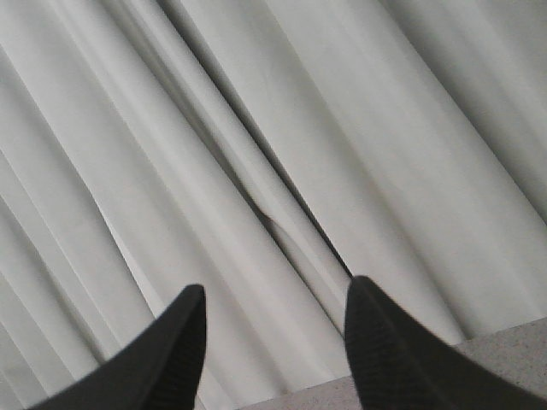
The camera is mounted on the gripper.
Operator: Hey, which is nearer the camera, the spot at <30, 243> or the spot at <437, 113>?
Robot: the spot at <437, 113>
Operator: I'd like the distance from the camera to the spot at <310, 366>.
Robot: about 28.9 inches
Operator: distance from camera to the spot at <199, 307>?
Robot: about 3.9 inches
